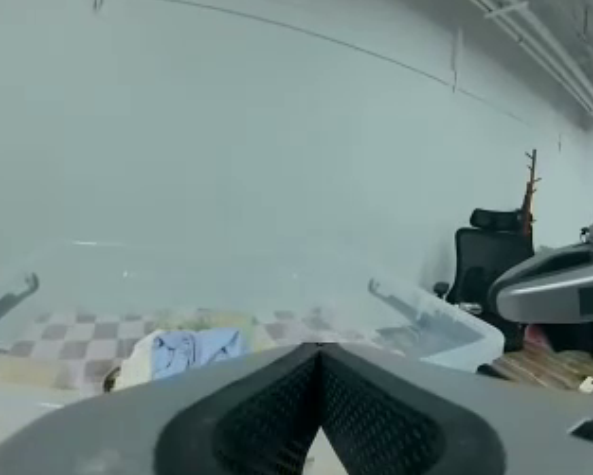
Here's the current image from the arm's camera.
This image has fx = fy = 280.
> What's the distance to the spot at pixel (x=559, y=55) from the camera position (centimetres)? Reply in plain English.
The spot at pixel (x=559, y=55) sits about 178 cm away.
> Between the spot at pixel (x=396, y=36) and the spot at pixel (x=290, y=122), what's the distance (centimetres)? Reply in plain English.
Looks like 110 cm.
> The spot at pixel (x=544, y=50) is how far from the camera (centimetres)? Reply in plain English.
Maybe 178 cm.
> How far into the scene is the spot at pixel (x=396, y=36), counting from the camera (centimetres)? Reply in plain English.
Approximately 171 cm.
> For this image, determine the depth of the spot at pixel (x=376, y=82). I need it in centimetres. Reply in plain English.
The spot at pixel (x=376, y=82) sits about 173 cm away.
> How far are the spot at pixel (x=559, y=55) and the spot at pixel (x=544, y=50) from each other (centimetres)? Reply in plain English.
About 22 cm apart.
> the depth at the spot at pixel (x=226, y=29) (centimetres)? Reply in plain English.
Around 133 cm.
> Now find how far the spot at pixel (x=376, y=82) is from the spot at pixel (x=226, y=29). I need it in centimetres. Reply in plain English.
About 103 cm.
